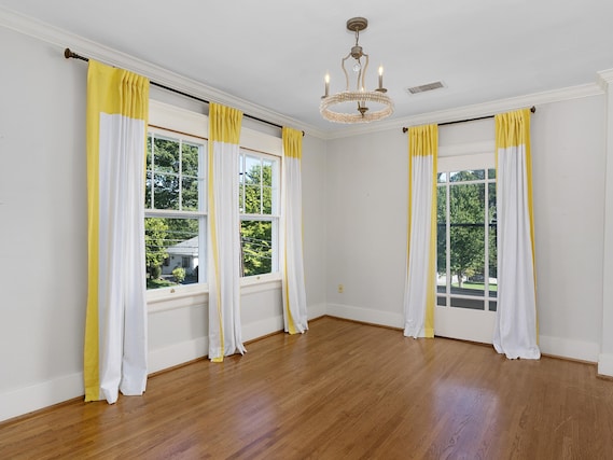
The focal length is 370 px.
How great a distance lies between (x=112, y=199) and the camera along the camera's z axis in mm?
3054

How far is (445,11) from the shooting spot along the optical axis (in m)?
2.52

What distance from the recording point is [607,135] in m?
3.53

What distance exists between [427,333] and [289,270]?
1949 mm

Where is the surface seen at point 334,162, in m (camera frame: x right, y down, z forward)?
(0.44, -1.06, 5.75)

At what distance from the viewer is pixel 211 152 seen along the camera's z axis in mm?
3896

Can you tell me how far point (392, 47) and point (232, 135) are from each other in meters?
1.92

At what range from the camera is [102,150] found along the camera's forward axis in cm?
304

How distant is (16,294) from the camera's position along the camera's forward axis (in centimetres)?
267

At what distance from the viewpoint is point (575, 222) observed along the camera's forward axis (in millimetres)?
3870

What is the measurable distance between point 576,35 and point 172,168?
12.1 feet

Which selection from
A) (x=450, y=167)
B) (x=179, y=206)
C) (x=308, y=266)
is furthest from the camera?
(x=308, y=266)

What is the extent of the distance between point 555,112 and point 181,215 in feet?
13.7

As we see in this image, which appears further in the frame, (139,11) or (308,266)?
(308,266)

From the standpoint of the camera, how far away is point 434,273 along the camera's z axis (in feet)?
15.4

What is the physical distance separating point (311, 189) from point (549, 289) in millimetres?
3290

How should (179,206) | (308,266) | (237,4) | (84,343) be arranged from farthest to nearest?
(308,266), (179,206), (84,343), (237,4)

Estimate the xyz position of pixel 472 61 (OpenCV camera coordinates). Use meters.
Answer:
(1.50, -1.52, 3.30)

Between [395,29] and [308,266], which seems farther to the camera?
[308,266]

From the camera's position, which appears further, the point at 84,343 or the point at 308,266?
the point at 308,266

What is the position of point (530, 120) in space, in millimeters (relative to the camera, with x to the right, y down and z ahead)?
(2520, -1235, 4091)

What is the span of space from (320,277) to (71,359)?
354cm

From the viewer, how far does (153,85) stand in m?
3.52
